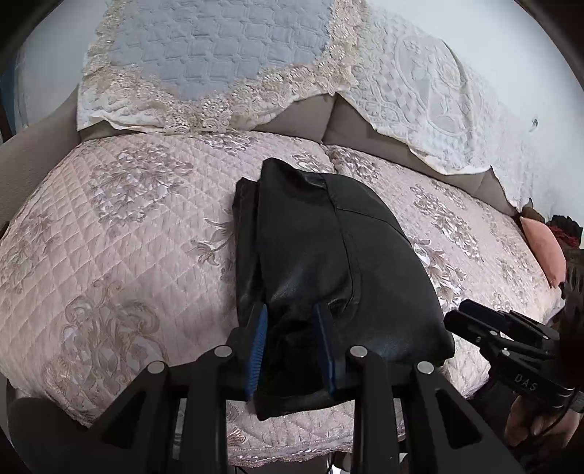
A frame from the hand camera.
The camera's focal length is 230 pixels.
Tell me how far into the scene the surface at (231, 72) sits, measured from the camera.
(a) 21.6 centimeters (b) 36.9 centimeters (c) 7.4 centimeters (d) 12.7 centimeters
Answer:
(b) 36.9 centimeters
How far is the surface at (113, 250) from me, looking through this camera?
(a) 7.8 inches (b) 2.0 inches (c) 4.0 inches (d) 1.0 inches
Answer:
(a) 7.8 inches
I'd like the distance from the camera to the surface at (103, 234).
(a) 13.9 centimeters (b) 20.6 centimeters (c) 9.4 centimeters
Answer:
(b) 20.6 centimeters
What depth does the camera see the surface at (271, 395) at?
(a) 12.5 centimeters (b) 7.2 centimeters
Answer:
(a) 12.5 centimeters
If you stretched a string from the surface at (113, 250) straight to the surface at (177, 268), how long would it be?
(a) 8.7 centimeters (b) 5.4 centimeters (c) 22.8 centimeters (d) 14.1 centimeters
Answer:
(a) 8.7 centimeters
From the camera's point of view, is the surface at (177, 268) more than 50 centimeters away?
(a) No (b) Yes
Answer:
(a) No
